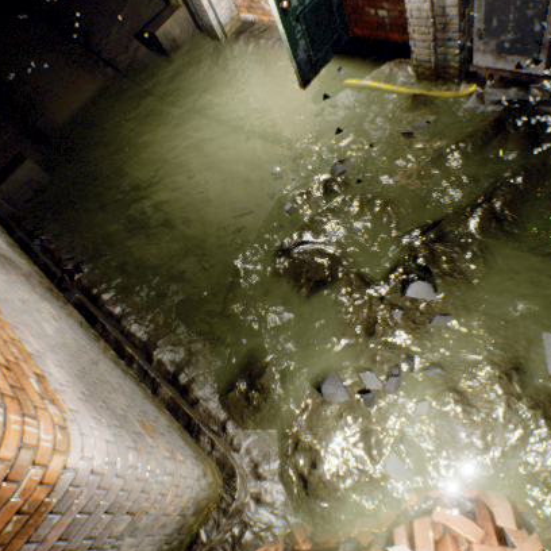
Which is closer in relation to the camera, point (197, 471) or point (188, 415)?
point (197, 471)

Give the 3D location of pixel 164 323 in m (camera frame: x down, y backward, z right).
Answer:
(0.48, -4.51, -1.18)

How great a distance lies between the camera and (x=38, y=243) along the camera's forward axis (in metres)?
5.46

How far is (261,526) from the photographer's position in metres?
3.31

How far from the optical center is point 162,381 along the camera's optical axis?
3.87m

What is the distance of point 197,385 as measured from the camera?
3.95 m

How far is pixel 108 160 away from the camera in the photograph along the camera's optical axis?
6.74 m

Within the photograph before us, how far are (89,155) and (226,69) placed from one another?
104 inches

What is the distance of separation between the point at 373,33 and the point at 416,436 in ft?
14.9

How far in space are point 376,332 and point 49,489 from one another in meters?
2.54

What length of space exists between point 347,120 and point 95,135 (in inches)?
169

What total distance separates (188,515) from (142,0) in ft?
25.4

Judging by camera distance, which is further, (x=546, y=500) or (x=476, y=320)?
(x=476, y=320)

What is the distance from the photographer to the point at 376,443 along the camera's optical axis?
10.7ft

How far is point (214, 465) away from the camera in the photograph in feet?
10.7

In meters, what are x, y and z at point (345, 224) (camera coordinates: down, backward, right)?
(-0.52, -4.29, 0.67)

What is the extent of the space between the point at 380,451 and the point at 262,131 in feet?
13.4

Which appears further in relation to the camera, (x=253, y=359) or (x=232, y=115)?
(x=232, y=115)

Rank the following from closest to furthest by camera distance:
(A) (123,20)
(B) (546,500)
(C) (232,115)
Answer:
(B) (546,500)
(C) (232,115)
(A) (123,20)

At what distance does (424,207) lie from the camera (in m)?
4.23

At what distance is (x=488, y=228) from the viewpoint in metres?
3.74

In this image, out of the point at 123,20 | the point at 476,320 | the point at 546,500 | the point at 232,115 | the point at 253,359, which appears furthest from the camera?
the point at 123,20

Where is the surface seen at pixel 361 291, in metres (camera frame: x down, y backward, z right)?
(0.11, -3.75, 0.71)
